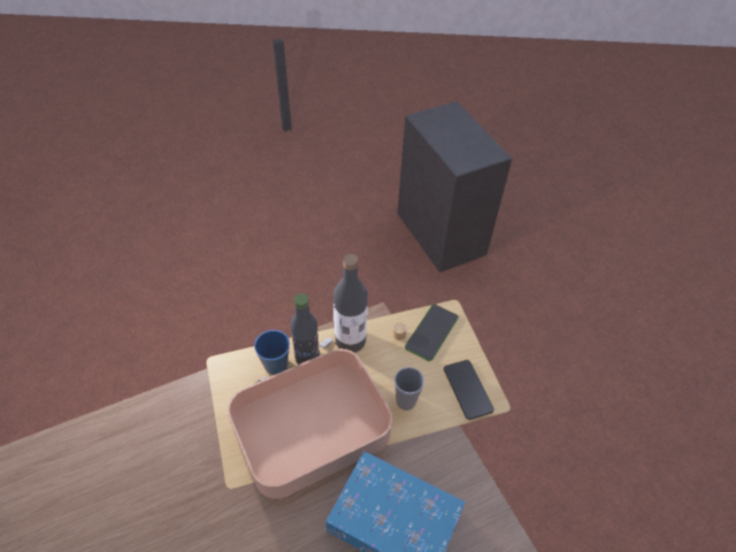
the cup at pixel (408,383) observed depth (centimetres) = 136
camera-to-pixel (623,301) distance (centimetres) = 259
the bottle at pixel (350,308) camera range (centimetres) = 132
direct distance pixel (347,492)–the cup at pixel (408,383) (centimetres) = 29
camera-nearest of the bin at pixel (309,422) and pixel (622,437) = bin at pixel (309,422)
